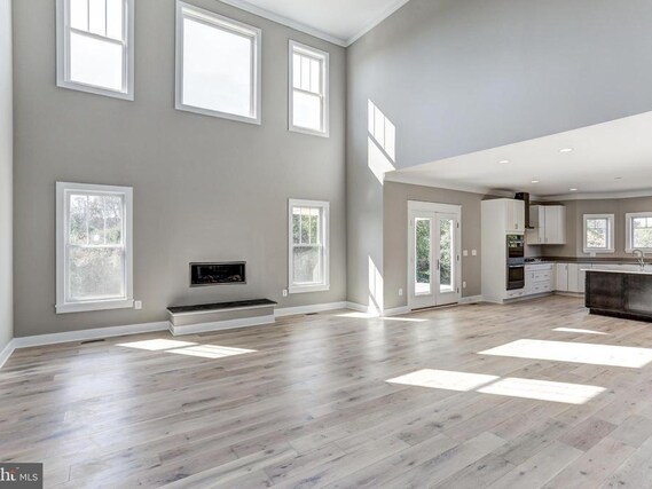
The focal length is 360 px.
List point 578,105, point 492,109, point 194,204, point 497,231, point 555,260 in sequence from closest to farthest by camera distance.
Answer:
point 578,105, point 492,109, point 194,204, point 497,231, point 555,260

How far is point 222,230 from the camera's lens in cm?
606

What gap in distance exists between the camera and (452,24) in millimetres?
5338

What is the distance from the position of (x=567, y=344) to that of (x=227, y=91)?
642cm

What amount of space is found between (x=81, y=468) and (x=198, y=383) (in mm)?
1345

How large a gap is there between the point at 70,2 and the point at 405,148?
16.9ft

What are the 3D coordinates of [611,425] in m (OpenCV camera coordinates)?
(2.04, 1.30, 2.56)

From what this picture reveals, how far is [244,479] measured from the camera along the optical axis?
1998 millimetres

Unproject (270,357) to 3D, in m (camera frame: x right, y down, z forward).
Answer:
(-0.64, 1.32, 4.20)

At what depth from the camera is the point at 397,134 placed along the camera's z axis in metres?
6.20

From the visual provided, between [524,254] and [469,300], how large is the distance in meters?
2.31

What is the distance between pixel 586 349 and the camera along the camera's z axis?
173 inches

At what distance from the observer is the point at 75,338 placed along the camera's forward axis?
492cm

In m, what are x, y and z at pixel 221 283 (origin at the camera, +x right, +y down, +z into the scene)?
(-1.74, 0.65, 6.06)

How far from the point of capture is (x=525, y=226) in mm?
8423

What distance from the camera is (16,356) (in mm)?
4233

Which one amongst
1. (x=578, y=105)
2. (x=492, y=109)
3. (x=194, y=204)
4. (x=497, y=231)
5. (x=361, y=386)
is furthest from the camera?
(x=497, y=231)

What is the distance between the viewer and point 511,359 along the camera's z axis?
4081mm

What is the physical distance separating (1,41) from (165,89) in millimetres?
1907

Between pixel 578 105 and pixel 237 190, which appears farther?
pixel 237 190

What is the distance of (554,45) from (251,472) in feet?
17.0

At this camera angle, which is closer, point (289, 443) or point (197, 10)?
point (289, 443)

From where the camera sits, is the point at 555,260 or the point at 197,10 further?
the point at 555,260
